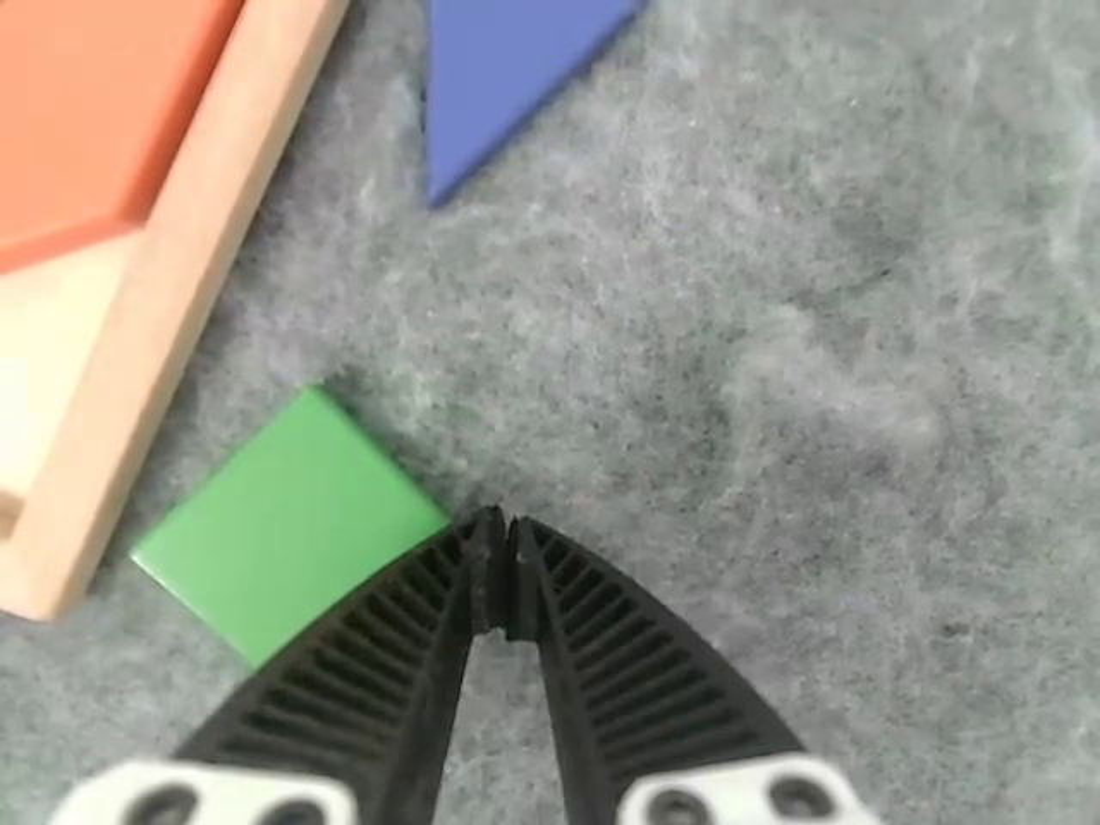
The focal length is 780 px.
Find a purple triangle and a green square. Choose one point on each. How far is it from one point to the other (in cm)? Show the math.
Purple triangle: at (507, 61), depth ≈ 11.6 cm
Green square: at (284, 543), depth ≈ 11.2 cm
Difference across the image ≈ 7.8 cm
Depth difference = 11.6 - 11.2 = 0.4 cm
Straight-line distance = √(difference across the image² + depth difference²) = √(7.8² + 0.4²) = 7.8 cm
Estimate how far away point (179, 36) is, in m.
0.11
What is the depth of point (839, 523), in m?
0.13
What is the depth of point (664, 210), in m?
0.13
